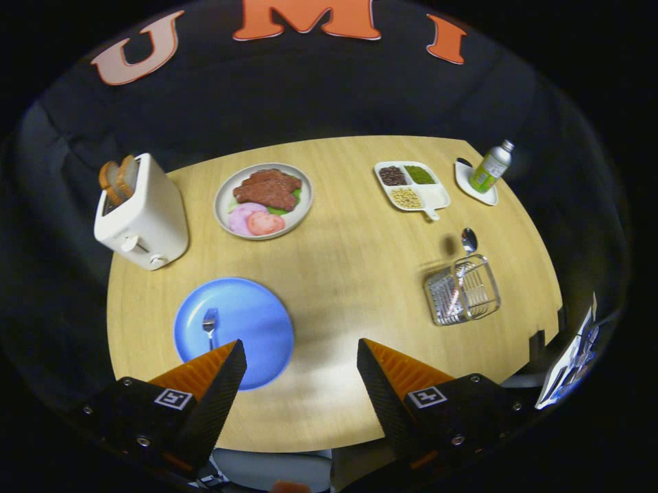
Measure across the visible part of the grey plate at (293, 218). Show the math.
Physical size ~ 20.1 cm
Edges: (213, 209), (313, 193)
Size in pixels = sqrt((313 - 213)**2 + (209 - 193)**2) = 101 px
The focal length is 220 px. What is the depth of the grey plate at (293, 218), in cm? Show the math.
Distance from the camera = focal length * physical size / size in pixels = 220 * 20.1 / 101 = 43.8 cm
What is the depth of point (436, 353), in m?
0.28
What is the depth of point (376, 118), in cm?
50.8
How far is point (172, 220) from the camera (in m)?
0.35
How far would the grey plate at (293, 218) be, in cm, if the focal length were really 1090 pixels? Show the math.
Distance from the camera = focal length * physical size / size in pixels = 1090 * 20.1 / 101 = 216.9 cm
